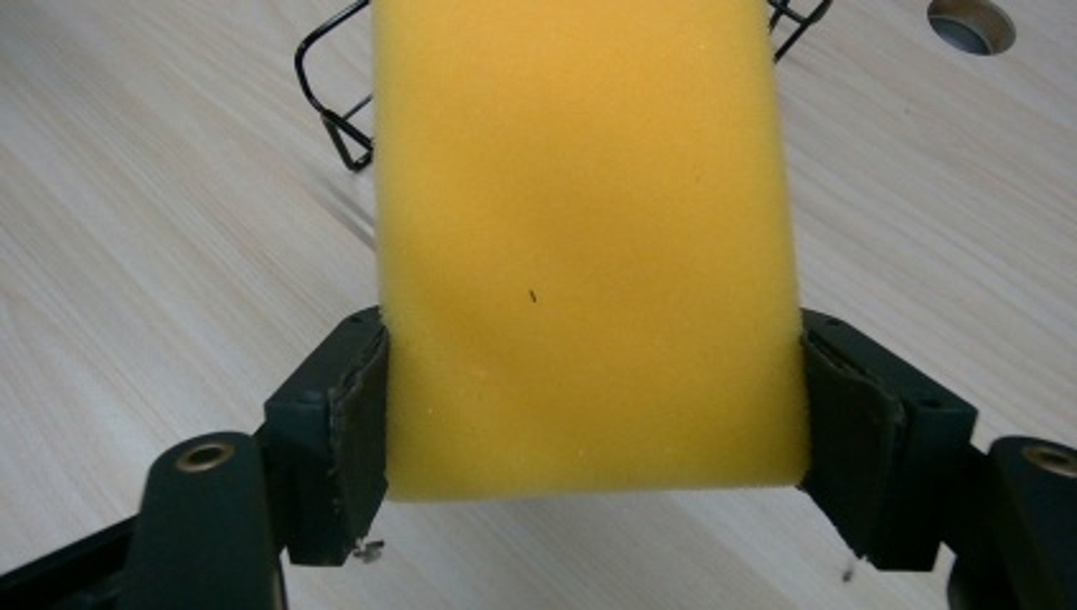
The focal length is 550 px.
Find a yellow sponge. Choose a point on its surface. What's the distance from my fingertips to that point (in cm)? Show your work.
Where the fingertips would meet: at (581, 336), depth ≈ 11.2 cm
Yellow sponge: at (585, 242), depth ≈ 8.8 cm
Ahead = object depth − fingertip depth = 8.8 − 11.2 = -2.4 cm
Right of the fingertips ≈ -0.1 cm
Down from the fingertips ≈ -1.6 cm
Distance = √(ahead² + right² + down²) = √((-2.4)² + (-0.1)² + (-1.6)²) = 2.9 cm
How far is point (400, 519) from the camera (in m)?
0.205
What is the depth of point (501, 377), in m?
0.086
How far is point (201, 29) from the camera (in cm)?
29.4
